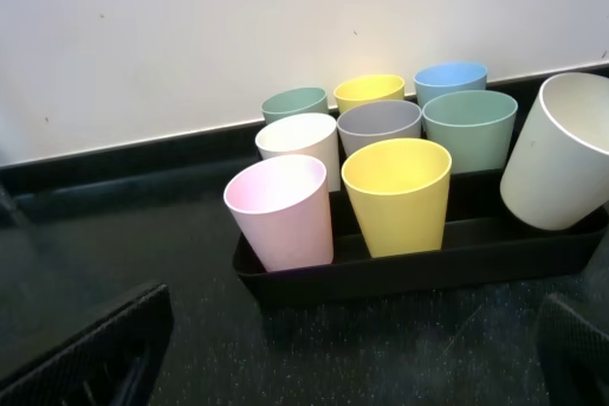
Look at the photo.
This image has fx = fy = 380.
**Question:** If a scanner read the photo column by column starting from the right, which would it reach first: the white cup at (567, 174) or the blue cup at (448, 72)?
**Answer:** the white cup

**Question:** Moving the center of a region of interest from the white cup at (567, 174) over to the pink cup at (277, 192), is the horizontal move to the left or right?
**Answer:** left

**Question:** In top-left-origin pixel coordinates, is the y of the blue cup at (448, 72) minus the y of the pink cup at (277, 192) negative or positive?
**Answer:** negative

